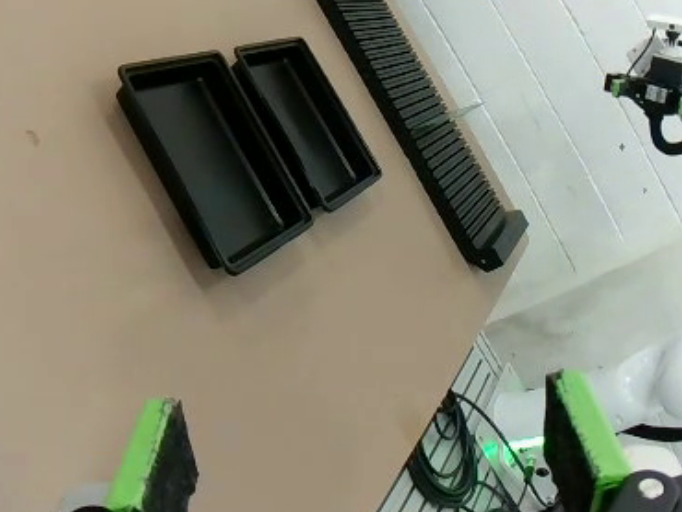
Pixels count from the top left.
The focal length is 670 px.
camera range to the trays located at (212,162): 58.7 centimetres
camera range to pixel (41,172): 44.0 centimetres
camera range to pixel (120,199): 49.0 centimetres
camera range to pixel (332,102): 74.4 centimetres
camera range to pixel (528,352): 222.0 centimetres
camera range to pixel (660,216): 189.9 centimetres
